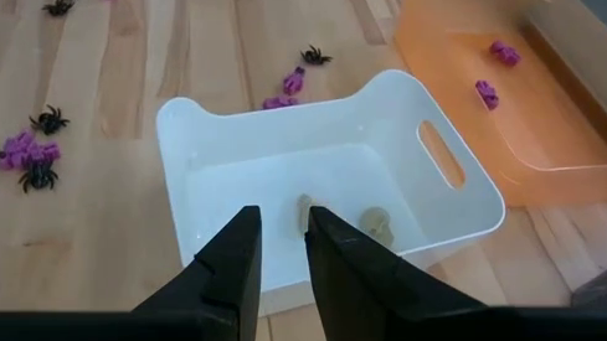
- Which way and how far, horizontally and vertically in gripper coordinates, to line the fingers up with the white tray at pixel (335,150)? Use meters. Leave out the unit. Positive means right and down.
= 0.059, 0.059
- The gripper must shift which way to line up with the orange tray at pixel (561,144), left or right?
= right
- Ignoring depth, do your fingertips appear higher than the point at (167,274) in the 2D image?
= yes
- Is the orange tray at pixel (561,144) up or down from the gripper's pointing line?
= down
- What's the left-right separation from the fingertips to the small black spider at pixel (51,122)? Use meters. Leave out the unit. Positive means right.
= -0.183
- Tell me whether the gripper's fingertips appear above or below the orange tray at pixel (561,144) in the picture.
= below
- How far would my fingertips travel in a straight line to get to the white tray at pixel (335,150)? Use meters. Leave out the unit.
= 0.249
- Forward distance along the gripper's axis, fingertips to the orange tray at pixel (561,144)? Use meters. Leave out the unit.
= 0.273
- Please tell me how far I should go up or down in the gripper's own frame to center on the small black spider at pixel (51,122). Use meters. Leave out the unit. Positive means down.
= 0.033
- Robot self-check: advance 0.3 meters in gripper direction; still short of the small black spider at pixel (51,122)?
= no
